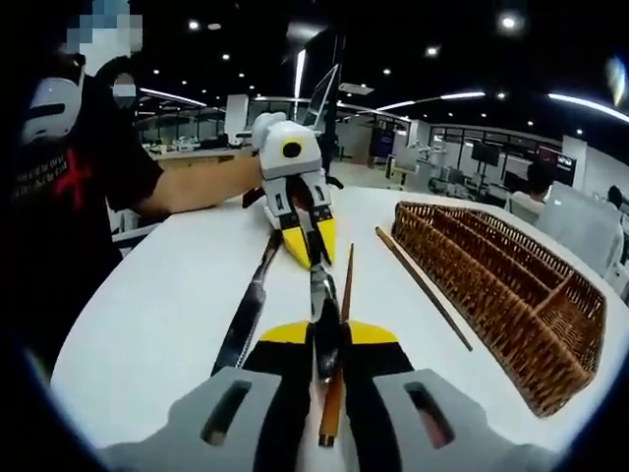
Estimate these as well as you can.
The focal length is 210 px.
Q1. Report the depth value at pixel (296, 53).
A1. 65.9 centimetres

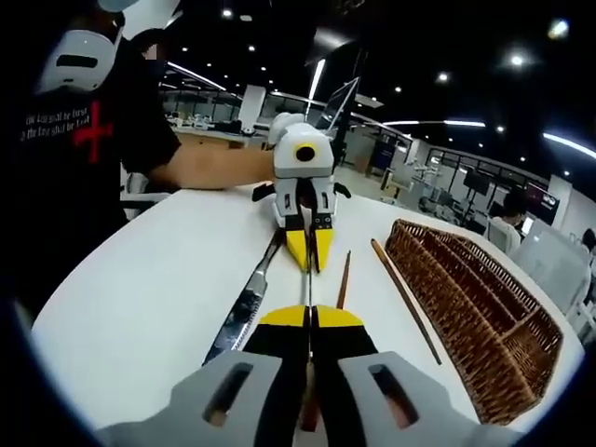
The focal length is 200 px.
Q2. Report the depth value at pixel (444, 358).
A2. 11.9 centimetres

